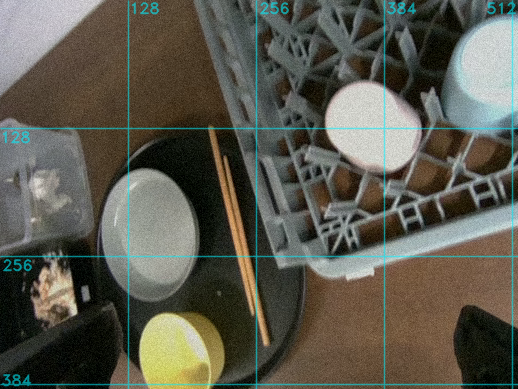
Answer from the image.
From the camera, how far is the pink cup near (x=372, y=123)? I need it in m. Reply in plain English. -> About 0.266 m.
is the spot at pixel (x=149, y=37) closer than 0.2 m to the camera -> no
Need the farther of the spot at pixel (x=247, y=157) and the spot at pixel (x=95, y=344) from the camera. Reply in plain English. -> Looks like the spot at pixel (x=247, y=157).
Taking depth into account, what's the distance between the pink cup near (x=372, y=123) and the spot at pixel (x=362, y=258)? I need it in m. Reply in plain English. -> The distance is about 0.144 m.
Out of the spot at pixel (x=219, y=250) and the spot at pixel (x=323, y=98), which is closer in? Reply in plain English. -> Going with the spot at pixel (x=323, y=98).
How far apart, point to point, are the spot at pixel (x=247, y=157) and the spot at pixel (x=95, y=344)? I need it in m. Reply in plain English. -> Estimated: 0.252 m.
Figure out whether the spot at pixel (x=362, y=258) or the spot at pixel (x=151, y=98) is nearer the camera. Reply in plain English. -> It looks like the spot at pixel (x=362, y=258) is nearer.
